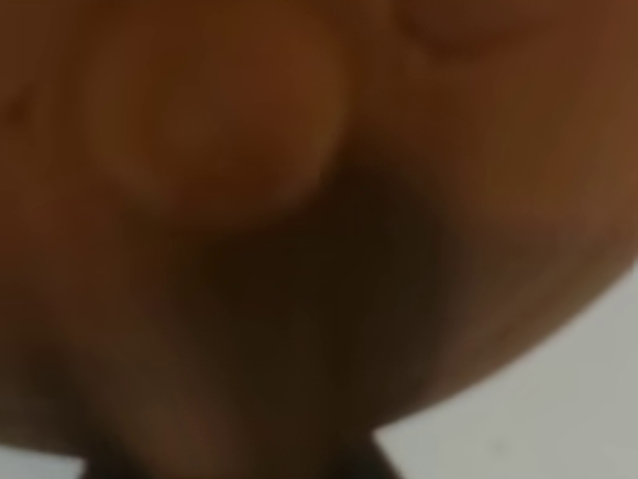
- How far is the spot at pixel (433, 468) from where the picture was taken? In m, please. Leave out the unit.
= 0.300
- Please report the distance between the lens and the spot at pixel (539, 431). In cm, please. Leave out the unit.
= 32.9
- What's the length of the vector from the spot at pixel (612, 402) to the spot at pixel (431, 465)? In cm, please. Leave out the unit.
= 6.6
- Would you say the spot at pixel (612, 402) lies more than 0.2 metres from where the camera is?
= Yes.
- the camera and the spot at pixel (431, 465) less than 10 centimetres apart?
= No.
